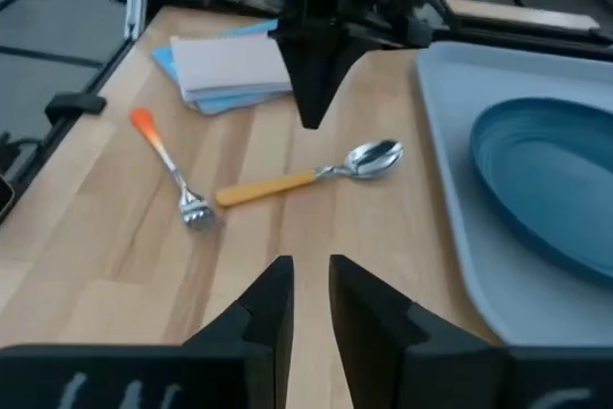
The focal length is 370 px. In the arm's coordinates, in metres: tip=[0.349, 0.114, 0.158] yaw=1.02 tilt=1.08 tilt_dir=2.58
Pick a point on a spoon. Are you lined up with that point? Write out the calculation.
Spoon: at (375, 157)
Where the gripper would land if it went straight down: (284, 404)
Error right in the image ≈ 0.090 m
Error up in the image ≈ 0.213 m
Image right, in the arm's axes = (cos(yaw), sin(yaw)) = (cos(1.02), sin(1.02)) = (0.523, 0.852)
Image up, in the arm's axes = (-sin(yaw), cos(yaw)) = (-0.852, 0.523)
Move = error right × image right + error up × image up = 0.090 × (0.523, 0.852) + 0.213 × (-0.852, 0.523) = (-0.134, 0.188) m
Target = tip + move = (0.349, 0.114) + (-0.134, 0.188) = (0.215, 0.302) m
Length of the move = √((-0.134)² + 0.188²) = 0.231 m
Lined up (within 0.02 m)? 0.231 ≥ 0.02, so no
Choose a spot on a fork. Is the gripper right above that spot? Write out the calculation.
Fork: at (195, 210)
Where the gripper would land if it went straight down: (284, 404)
Error right in the image ≈ -0.073 m
Error up in the image ≈ 0.146 m
Image right, in the arm's axes = (cos(yaw), sin(yaw)) = (cos(1.02), sin(1.02)) = (0.523, 0.852)
Image up, in the arm's axes = (-sin(yaw), cos(yaw)) = (-0.852, 0.523)
Move = error right × image right + error up × image up = -0.073 × (0.523, 0.852) + 0.146 × (-0.852, 0.523) = (-0.163, 0.014) m
Target = tip + move = (0.349, 0.114) + (-0.163, 0.014) = (0.186, 0.128) m
Length of the move = √((-0.163)² + 0.014²) = 0.164 m
Lined up (within 0.02 m)? 0.164 ≥ 0.02, so no
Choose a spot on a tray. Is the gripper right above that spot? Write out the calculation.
Tray: at (543, 307)
Where the gripper would land if it went straight down: (284, 404)
Error right in the image ≈ 0.202 m
Error up in the image ≈ 0.071 m
Image right, in the arm's axes = (cos(yaw), sin(yaw)) = (cos(1.02), sin(1.02)) = (0.523, 0.852)
Image up, in the arm's axes = (-sin(yaw), cos(yaw)) = (-0.852, 0.523)
Move = error right × image right + error up × image up = 0.202 × (0.523, 0.852) + 0.071 × (-0.852, 0.523) = (0.045, 0.209) m
Target = tip + move = (0.349, 0.114) + (0.045, 0.209) = (0.394, 0.323) m
Length of the move = √(0.045² + 0.209²) = 0.214 m
Lined up (within 0.02 m)? 0.214 ≥ 0.02, so no
